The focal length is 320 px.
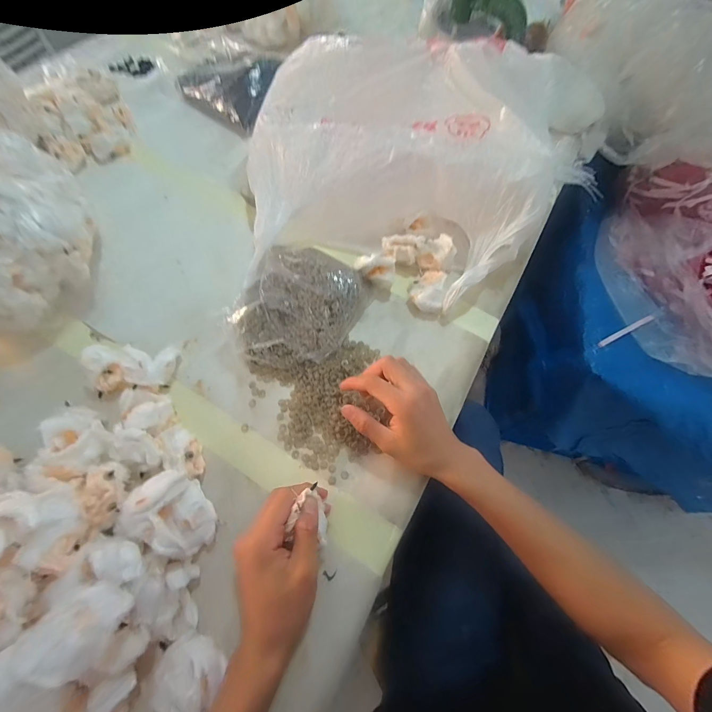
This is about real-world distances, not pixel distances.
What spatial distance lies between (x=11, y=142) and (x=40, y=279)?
0.19 m

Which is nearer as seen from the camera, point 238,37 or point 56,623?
point 56,623

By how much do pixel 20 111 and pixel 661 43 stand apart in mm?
1018

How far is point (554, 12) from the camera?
75.4 cm

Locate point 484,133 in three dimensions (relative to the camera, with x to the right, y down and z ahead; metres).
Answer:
(0.190, -0.329, 0.477)

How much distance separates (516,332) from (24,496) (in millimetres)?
1030

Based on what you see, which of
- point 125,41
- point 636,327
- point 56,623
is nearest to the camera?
point 56,623

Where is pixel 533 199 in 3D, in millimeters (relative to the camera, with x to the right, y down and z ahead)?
(232, -205, 422)

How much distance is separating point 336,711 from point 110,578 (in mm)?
843

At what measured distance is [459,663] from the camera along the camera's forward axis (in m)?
0.36

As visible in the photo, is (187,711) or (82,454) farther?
(82,454)

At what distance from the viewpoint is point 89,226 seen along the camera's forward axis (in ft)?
1.47

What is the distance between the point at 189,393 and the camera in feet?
1.33

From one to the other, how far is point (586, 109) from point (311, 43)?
1.730 feet

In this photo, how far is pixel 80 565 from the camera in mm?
262

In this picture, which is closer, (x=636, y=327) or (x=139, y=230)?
(x=139, y=230)

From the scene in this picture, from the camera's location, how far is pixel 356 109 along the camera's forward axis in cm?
52.0

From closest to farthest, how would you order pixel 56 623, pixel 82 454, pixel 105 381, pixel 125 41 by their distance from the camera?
pixel 56 623 < pixel 82 454 < pixel 105 381 < pixel 125 41

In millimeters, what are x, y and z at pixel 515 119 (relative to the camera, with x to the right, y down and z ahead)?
(233, -345, 470)

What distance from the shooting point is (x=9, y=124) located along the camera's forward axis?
18.58 inches

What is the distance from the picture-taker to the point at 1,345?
0.45 meters

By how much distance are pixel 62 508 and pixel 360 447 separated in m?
0.27

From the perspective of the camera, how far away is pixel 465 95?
48.5 centimetres
